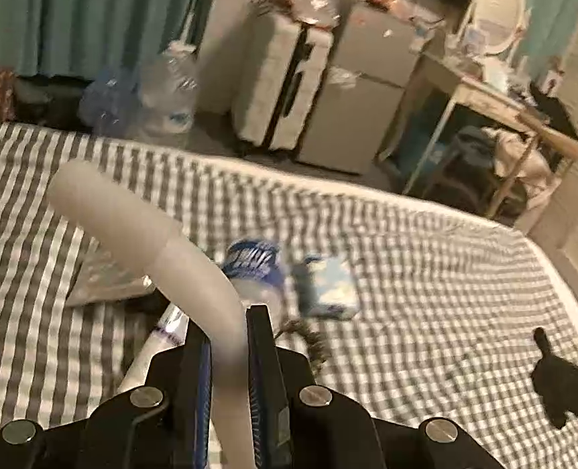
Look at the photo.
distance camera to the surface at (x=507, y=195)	5.3 ft
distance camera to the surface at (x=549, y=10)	6.1 ft
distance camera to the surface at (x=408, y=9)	6.0 ft
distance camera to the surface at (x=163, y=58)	4.6 ft
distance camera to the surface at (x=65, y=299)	1.0 ft
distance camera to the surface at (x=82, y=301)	1.0 ft
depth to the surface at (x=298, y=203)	1.7 ft
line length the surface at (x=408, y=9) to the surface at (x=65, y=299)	6.9 ft
